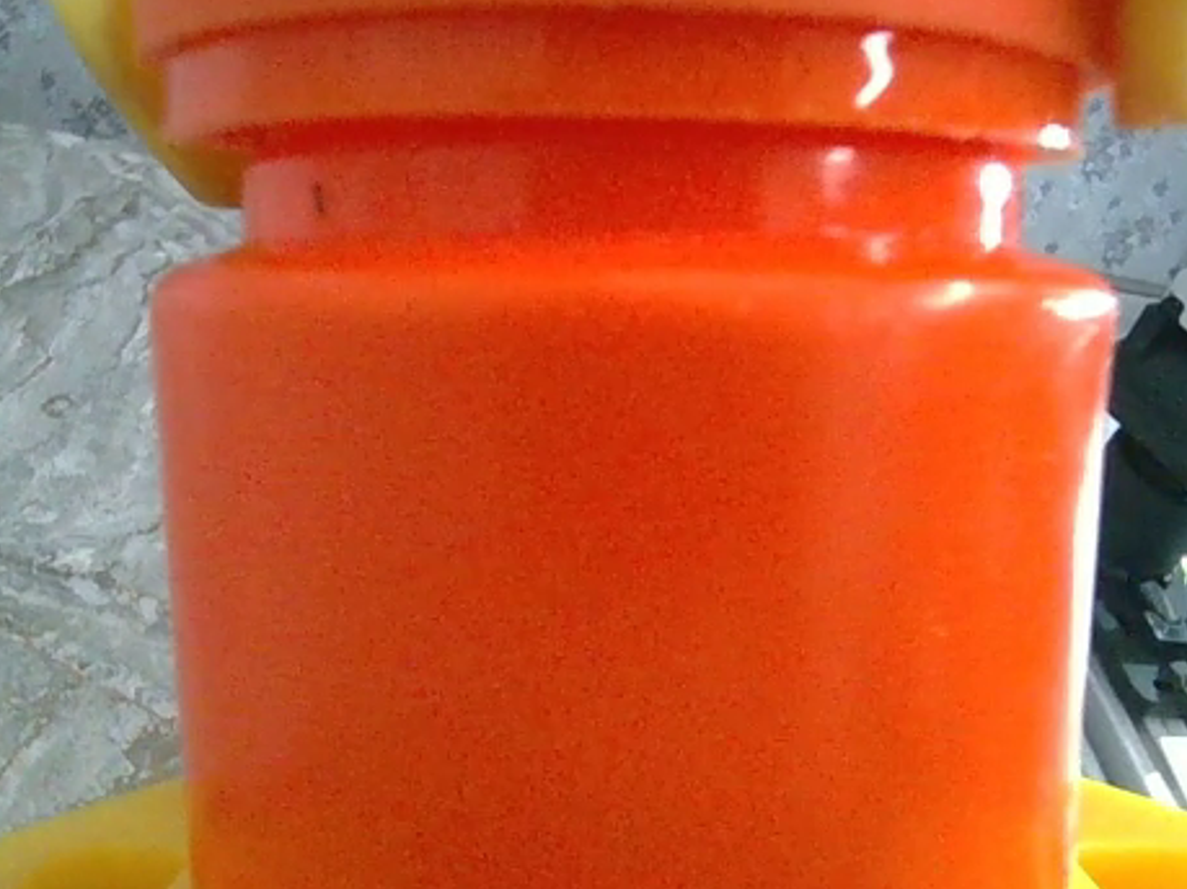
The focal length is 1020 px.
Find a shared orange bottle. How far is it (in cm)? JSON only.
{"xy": [634, 399], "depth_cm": 4.6}
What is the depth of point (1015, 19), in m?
0.05
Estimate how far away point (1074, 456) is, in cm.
5.3
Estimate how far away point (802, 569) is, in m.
0.05
